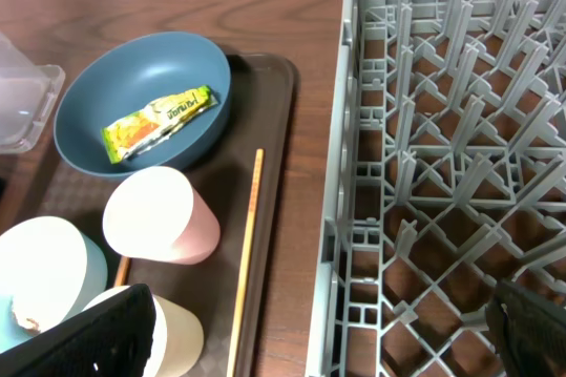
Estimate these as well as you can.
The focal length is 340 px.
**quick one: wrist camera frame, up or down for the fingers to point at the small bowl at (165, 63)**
up

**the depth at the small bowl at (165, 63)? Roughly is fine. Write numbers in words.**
forty-three centimetres

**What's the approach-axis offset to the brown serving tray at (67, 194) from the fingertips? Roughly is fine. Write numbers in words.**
twenty-eight centimetres

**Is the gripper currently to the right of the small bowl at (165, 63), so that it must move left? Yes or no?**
yes

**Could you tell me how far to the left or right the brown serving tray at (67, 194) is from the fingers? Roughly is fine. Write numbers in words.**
left: twenty-nine centimetres

